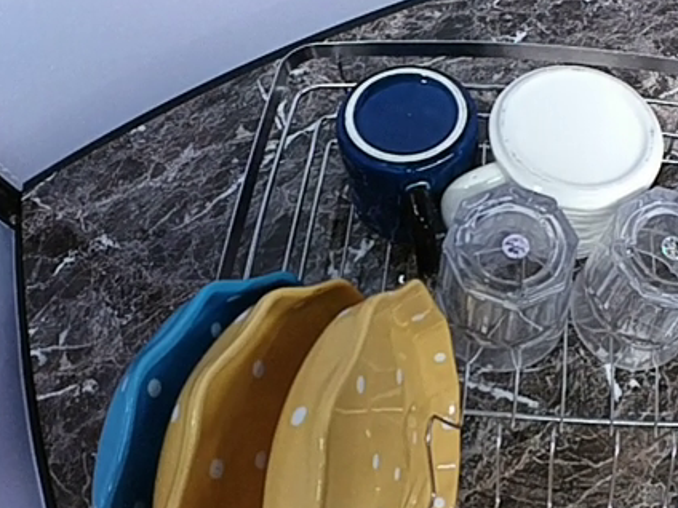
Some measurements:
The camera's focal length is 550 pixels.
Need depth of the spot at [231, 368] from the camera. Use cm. Roughly 19.7 cm.
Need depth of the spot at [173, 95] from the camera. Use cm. Roughly 53.9 cm.
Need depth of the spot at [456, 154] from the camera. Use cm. Roughly 29.3 cm.
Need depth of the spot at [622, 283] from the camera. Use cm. Roughly 24.2 cm.
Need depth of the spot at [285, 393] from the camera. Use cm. Roughly 23.2 cm.
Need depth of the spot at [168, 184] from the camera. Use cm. Roughly 47.1 cm.
